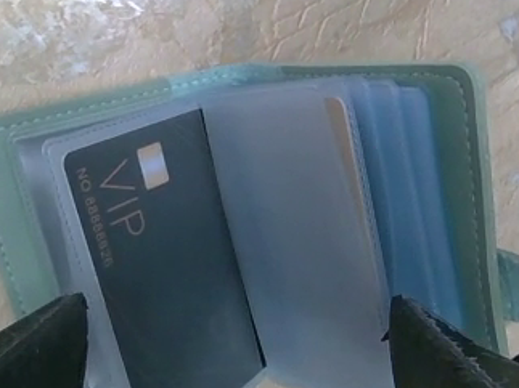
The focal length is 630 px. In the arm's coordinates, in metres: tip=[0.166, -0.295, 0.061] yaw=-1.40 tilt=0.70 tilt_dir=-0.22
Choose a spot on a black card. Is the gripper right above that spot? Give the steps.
Black card: pixel (167, 287)
Where the gripper would land: (205, 269)
Error right in the picture ≈ -0.012 m
Error up in the picture ≈ -0.002 m
Picture right, in the arm's axes = (cos(yaw), sin(yaw)) = (cos(-1.40), sin(-1.40)) = (0.170, -0.985)
Picture up, in the arm's axes = (-sin(yaw), cos(yaw)) = (0.985, 0.170)
Move = error right × picture right + error up × picture up = -0.012 × (0.170, -0.985) + (-0.002) × (0.985, 0.170) = (-0.004, 0.011) m
Target = tip + move = (0.166, -0.295) + (-0.004, 0.011) = (0.162, -0.284) m
Distance to move = √((-0.004)² + 0.011²) = 0.012 m
Lined up (within 0.02 m)? 0.012 < 0.02, so yes
